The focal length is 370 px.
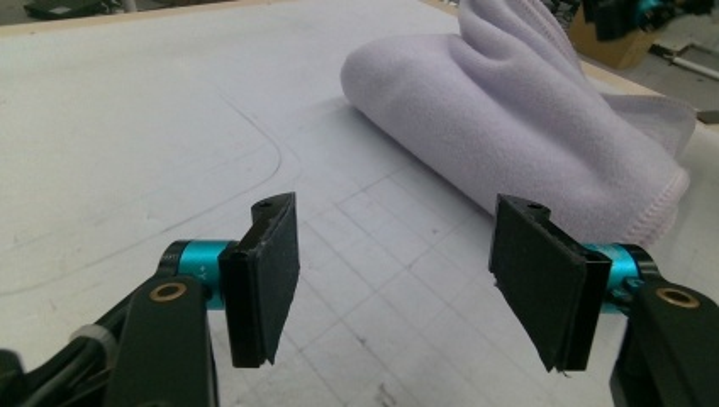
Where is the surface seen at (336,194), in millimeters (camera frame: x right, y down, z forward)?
(-12, -5, 195)

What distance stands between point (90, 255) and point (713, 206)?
354 millimetres

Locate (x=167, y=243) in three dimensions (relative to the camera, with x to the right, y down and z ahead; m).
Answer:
(-0.083, 0.017, 0.157)

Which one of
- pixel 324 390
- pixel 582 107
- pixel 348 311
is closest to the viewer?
pixel 324 390

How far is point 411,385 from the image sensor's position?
131 mm

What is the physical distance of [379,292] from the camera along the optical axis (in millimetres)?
156

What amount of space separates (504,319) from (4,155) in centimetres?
24.7

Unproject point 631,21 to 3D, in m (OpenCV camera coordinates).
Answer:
(0.163, -0.110, 0.220)

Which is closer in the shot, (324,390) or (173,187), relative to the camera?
(324,390)

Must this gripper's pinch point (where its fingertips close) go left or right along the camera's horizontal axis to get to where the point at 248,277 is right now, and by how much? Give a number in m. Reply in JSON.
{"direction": "left", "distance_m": 0.031}

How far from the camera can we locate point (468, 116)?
19.4cm

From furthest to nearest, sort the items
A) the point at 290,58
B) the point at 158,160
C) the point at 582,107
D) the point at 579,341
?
the point at 290,58 > the point at 158,160 > the point at 582,107 > the point at 579,341

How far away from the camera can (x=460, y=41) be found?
217 mm

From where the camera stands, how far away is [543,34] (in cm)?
20.9

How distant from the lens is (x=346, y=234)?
176 millimetres

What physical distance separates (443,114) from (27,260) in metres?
0.197

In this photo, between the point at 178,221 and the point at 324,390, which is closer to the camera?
the point at 324,390

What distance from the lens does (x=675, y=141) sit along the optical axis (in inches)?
9.12

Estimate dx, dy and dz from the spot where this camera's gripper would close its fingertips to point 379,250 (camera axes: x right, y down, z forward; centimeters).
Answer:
(-0.1, 1.4, 5.9)

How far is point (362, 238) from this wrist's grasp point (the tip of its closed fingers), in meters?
0.064

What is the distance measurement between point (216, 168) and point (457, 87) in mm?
137

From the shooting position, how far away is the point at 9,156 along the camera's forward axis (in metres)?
0.178

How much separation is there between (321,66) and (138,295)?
26.6 centimetres

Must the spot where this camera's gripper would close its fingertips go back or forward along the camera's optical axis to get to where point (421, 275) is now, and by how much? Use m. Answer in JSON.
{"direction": "forward", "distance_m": 0.052}

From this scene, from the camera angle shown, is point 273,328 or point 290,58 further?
point 290,58

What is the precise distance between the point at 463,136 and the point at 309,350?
0.131 meters

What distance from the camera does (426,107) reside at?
206 millimetres
